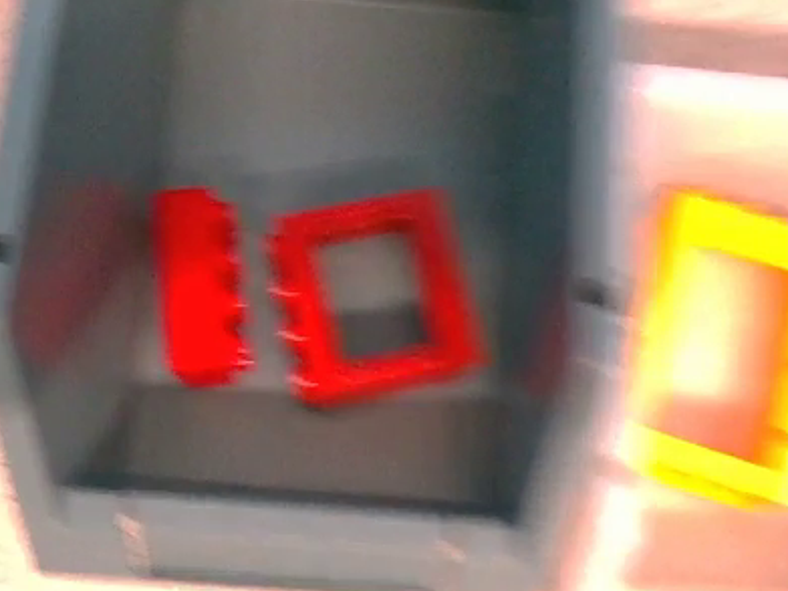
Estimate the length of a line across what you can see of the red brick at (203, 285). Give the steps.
Physical size: about 2.7 cm
Edges: (158, 291), (238, 282)
Size in the image = sqrt((238 - 158)^2 + (291 - 282)^2) = 81 px
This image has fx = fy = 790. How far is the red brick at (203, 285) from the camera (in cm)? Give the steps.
Distance = focal length * physical size / size in the image = 790 * 2.7 / 81 = 26.3 cm
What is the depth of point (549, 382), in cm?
20.8
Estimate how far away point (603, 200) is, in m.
0.185
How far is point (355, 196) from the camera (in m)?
0.302
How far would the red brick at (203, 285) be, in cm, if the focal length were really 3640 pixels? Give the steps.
Distance = focal length * physical size / size in the image = 3640 * 2.7 / 81 = 121.3 cm
